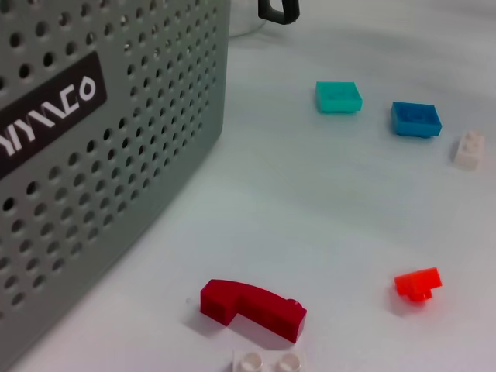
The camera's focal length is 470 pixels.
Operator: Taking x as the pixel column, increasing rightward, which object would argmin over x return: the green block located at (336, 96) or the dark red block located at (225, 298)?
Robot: the dark red block
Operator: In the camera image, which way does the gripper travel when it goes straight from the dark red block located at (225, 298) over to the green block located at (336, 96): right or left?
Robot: right
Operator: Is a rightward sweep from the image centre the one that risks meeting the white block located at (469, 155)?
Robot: yes
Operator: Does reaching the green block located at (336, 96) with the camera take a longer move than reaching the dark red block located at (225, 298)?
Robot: yes
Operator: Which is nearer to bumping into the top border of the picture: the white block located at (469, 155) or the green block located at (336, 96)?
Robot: the green block
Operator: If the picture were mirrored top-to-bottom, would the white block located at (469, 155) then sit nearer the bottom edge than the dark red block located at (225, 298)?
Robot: yes
